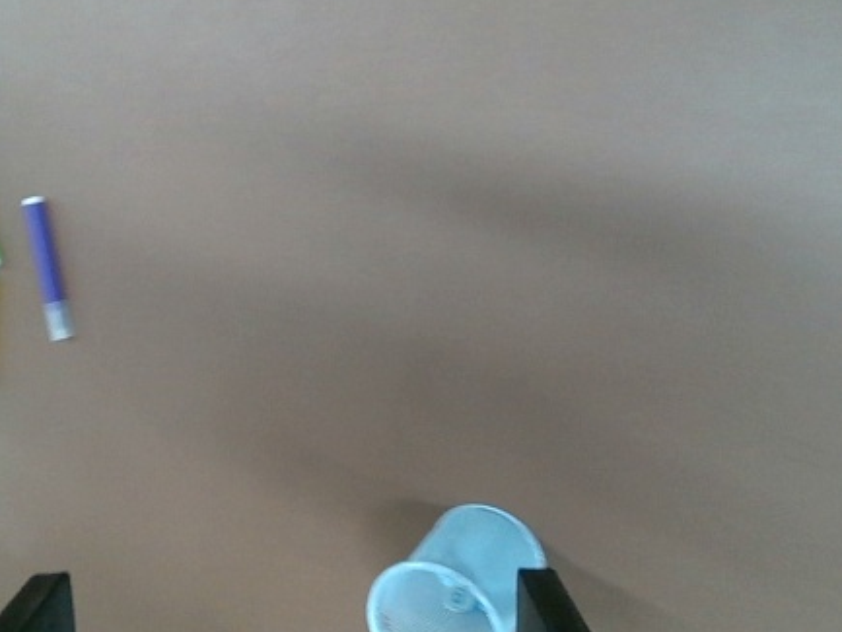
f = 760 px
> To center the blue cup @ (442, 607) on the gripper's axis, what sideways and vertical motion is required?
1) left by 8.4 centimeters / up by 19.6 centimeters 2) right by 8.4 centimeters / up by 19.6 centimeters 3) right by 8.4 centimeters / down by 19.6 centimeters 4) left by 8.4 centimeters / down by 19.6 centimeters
3)
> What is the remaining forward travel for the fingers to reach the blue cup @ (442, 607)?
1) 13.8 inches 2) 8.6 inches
1)
